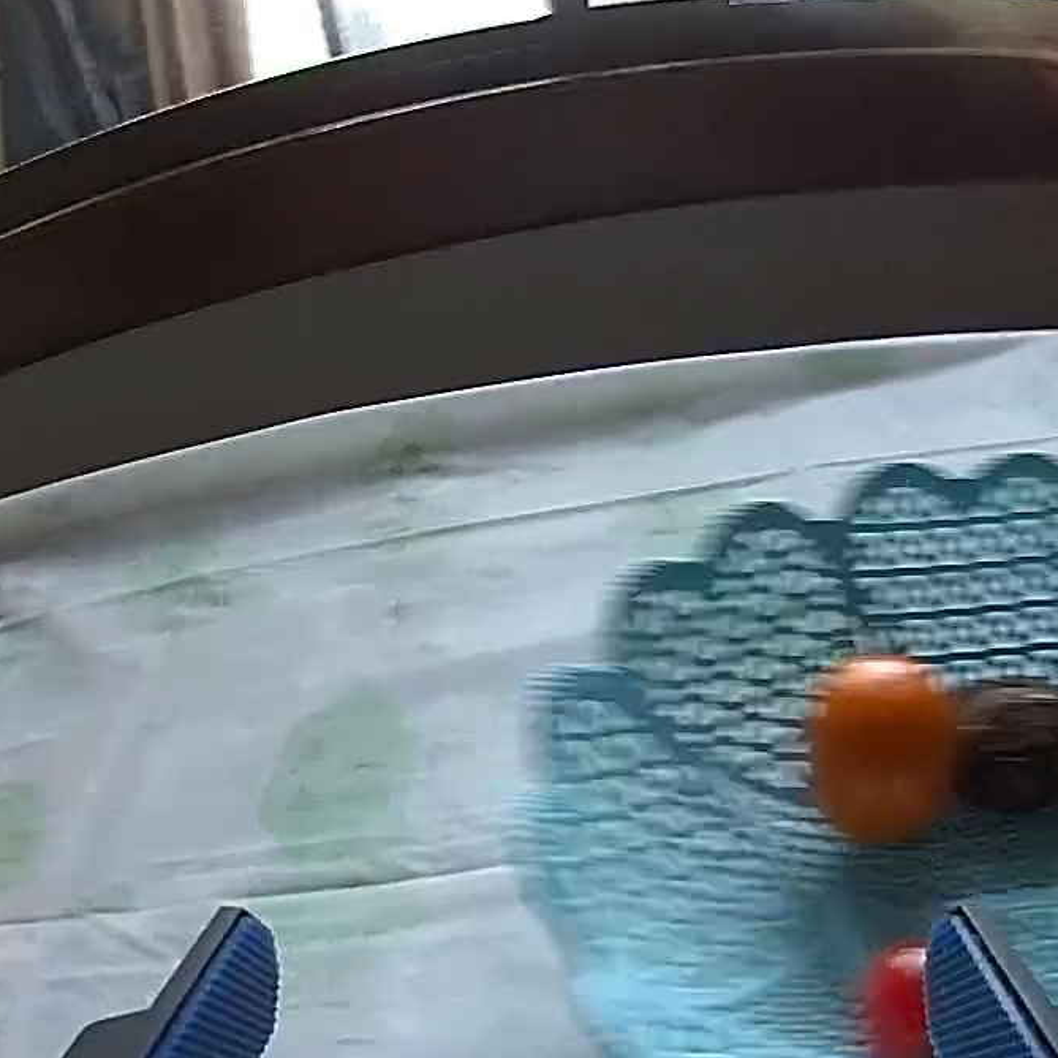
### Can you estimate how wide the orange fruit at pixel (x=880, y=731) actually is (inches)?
1.3in

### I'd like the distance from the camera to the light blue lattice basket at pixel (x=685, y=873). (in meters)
0.186m

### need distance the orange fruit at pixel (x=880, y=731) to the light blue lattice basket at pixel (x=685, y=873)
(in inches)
2.0in

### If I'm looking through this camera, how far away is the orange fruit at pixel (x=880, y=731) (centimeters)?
19.8cm

